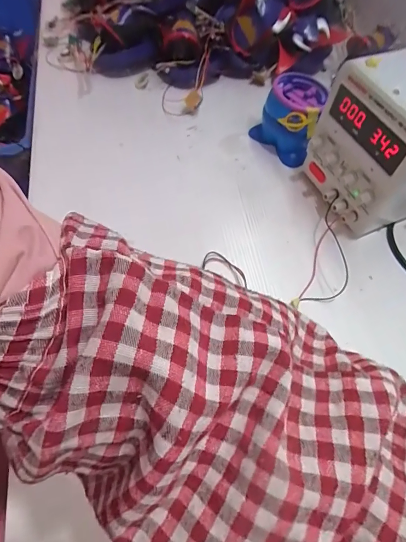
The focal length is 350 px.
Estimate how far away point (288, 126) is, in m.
0.46
